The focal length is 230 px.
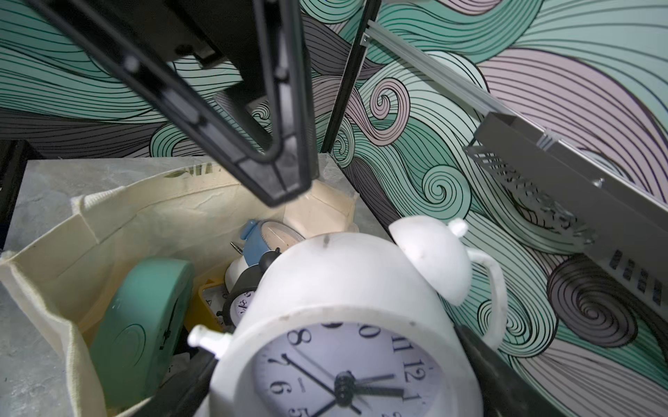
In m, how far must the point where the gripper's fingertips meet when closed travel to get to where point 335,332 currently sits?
0.024

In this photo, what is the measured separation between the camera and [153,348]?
19.4cm

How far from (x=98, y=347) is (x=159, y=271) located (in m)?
0.066

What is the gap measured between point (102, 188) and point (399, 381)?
65.1 centimetres

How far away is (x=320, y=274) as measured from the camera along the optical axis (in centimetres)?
7.8

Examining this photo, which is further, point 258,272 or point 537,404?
point 258,272

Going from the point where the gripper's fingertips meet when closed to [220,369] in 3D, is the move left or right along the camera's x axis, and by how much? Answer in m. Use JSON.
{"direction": "left", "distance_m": 0.037}

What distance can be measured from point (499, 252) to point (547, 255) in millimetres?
78

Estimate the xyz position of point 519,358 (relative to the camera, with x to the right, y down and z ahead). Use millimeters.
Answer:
(367, 291, 479)

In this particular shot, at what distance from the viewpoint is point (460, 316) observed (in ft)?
1.861

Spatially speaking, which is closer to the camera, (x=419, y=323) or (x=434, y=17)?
(x=419, y=323)

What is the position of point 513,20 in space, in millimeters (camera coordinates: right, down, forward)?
(313, -314, 423)

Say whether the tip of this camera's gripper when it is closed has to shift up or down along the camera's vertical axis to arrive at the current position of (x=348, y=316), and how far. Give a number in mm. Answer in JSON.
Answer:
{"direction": "up", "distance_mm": 21}

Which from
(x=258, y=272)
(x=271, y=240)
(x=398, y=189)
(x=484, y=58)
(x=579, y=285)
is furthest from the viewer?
(x=398, y=189)

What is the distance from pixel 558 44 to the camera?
38.2 cm

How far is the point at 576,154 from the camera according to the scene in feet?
1.122

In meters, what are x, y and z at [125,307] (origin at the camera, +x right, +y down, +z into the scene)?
(-0.178, 0.079, 0.194)

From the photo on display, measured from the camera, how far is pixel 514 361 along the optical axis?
48.6 cm

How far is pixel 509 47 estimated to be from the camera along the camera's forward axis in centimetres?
43.3

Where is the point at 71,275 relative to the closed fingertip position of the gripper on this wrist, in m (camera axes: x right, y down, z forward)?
(-0.210, 0.000, 0.087)

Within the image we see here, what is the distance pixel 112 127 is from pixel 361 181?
0.658 meters

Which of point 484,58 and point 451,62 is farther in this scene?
point 451,62

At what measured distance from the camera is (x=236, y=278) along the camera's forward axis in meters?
0.326

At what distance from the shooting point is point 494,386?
0.072m

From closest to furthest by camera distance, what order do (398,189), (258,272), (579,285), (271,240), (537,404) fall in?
(537,404) → (258,272) → (271,240) → (579,285) → (398,189)

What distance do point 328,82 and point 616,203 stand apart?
0.687 m

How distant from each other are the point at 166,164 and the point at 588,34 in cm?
86.2
